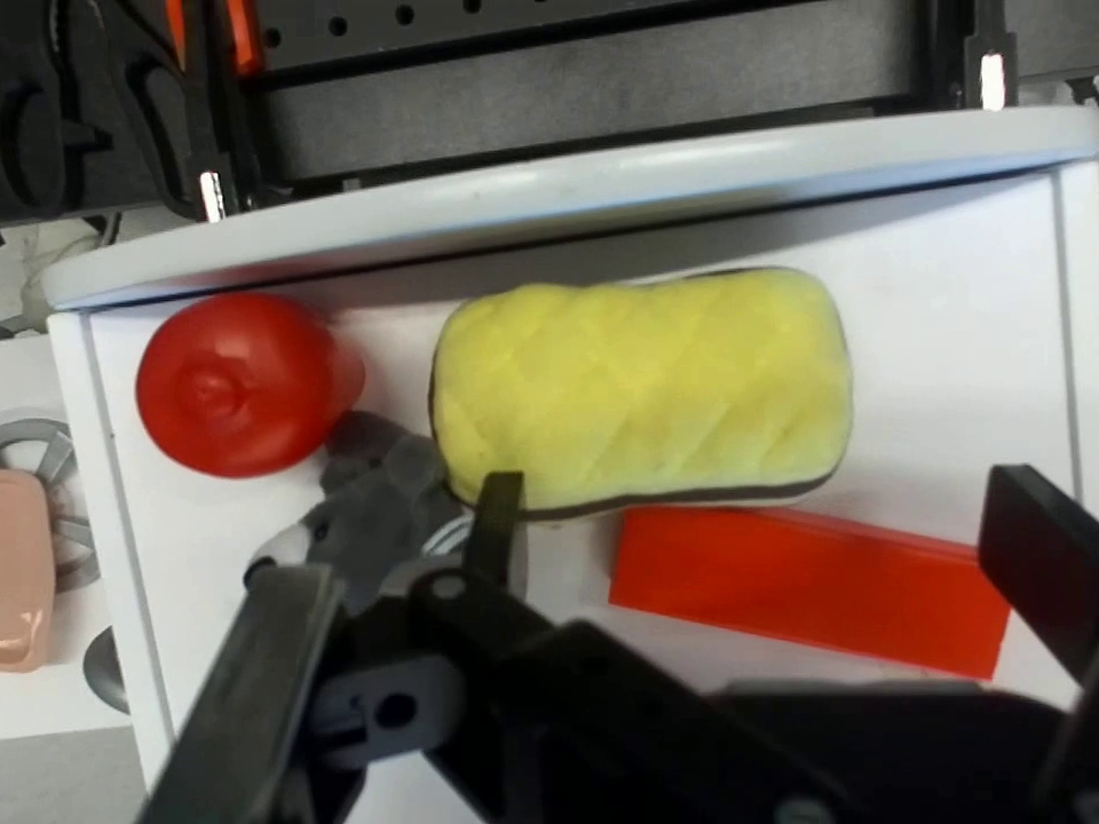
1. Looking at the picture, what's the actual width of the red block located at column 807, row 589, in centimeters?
3.1
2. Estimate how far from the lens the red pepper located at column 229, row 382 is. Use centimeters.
16.7
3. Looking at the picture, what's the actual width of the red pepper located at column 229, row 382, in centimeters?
4.1
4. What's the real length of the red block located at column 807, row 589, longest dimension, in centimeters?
9.1
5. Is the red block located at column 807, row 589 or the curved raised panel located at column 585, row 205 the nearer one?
curved raised panel
